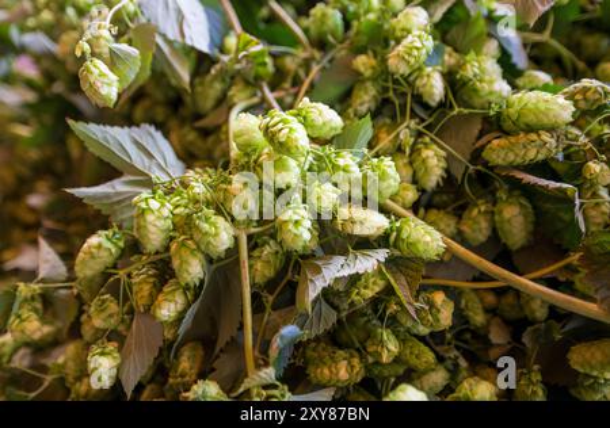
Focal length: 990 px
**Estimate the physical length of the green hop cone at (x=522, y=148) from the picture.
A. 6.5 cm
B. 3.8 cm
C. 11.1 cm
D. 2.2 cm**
B

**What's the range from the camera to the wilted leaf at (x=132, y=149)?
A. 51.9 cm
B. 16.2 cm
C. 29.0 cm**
A

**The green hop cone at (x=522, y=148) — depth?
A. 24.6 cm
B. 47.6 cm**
B

